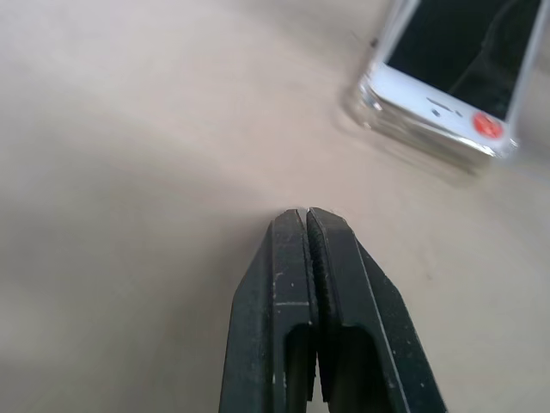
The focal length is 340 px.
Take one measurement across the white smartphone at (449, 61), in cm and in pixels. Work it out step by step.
Actual size ≈ 6.2 cm
Opposite edges: (377, 43), (526, 80)
Size in the image = √((526 - 377)² + (80 - 43)²) = 154 px
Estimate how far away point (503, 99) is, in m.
0.127
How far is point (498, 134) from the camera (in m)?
0.120
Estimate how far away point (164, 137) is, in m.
0.112
